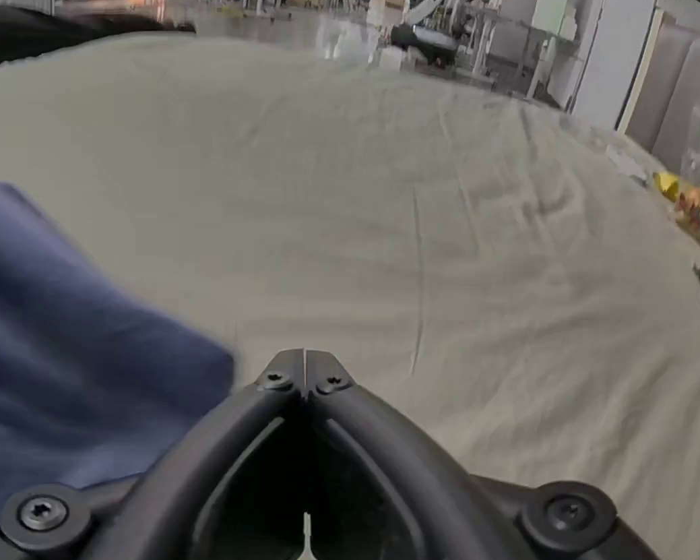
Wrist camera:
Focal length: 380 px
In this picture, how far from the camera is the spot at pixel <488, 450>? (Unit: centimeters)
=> ~20.4 centimeters
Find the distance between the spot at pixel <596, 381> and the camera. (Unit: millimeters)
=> ~250 millimeters
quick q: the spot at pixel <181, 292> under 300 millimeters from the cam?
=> yes
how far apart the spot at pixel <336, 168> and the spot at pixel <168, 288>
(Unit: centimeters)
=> ~23.2 centimeters
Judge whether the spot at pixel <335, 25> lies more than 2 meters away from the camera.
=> yes
